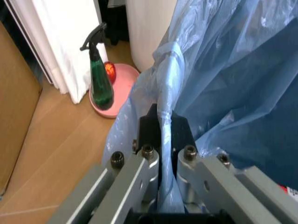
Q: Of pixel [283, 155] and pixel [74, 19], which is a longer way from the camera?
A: Pixel [74, 19]
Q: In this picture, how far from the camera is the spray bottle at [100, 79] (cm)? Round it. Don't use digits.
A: Fifty-one centimetres
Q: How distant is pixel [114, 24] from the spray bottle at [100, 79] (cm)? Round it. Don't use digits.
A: Thirty-seven centimetres
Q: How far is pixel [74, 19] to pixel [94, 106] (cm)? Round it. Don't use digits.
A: Twenty-two centimetres
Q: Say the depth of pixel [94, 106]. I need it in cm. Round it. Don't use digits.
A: Fifty-five centimetres
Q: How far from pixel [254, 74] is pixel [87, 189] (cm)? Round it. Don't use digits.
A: Twenty-two centimetres
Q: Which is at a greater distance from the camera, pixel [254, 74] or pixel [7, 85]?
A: Pixel [7, 85]
